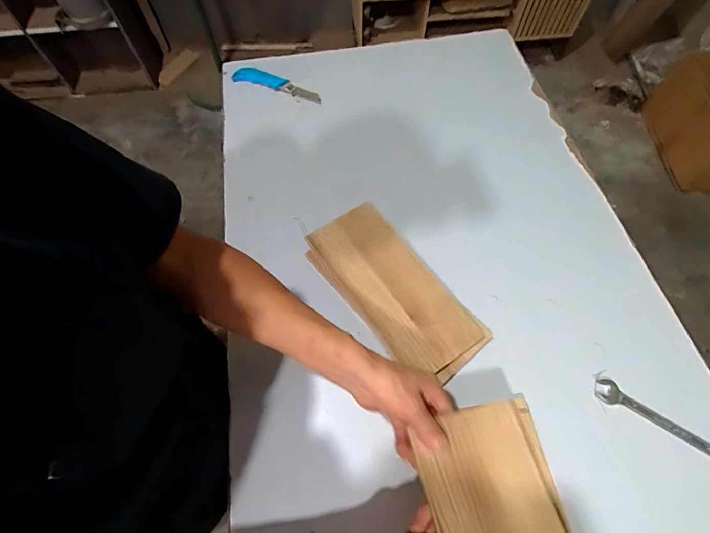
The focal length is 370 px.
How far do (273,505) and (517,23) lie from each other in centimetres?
239.7

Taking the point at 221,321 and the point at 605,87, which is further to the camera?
the point at 605,87

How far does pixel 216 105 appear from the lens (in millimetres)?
2075

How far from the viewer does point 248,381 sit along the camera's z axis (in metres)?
0.536

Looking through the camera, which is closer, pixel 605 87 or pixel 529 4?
pixel 529 4

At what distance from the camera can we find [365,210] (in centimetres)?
63.9

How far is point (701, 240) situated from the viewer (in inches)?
66.39

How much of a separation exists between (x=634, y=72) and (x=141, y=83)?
2.868 m

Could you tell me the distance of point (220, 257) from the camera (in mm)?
400

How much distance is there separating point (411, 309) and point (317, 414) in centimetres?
20.7

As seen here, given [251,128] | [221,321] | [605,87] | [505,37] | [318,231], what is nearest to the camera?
[221,321]

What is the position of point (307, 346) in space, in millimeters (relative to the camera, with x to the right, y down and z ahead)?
(-53, 89, 417)

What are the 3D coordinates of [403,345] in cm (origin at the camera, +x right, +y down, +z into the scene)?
(7.3, 11.9, 55.8)

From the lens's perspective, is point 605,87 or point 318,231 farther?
point 605,87

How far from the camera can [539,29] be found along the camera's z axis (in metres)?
1.994

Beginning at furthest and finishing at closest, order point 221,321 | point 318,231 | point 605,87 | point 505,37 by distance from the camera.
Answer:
point 605,87 > point 505,37 > point 318,231 > point 221,321

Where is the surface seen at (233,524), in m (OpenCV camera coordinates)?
(-0.154, 0.327, 0.472)

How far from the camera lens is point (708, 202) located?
68.69 inches

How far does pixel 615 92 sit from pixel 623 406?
2.239m

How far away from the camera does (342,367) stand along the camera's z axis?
0.417 m

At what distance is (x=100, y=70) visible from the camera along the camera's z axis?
2.232 metres

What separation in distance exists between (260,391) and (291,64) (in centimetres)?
77.3

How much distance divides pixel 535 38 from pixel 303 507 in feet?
8.035
